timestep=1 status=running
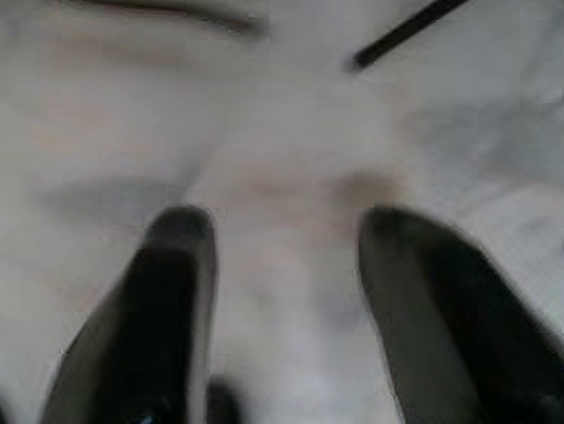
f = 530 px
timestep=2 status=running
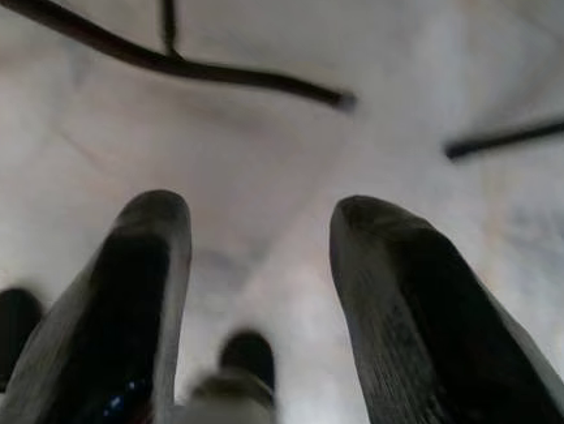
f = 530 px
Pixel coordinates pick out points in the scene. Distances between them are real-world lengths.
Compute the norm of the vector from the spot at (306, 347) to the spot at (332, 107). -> 30.2 centimetres
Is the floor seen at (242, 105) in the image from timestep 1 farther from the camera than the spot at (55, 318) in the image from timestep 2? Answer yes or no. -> yes
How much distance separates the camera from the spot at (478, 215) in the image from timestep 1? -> 68.7 centimetres
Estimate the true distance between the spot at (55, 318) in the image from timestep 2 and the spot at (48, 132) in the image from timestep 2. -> 67.2 centimetres
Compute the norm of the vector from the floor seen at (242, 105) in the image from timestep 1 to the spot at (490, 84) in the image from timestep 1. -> 34.0 centimetres
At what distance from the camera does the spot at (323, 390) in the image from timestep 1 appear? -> 62.9 centimetres
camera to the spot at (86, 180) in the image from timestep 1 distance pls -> 70.1 centimetres
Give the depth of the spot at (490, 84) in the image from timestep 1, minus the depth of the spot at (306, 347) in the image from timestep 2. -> 9.9 centimetres
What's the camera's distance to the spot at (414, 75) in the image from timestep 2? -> 69.5 centimetres
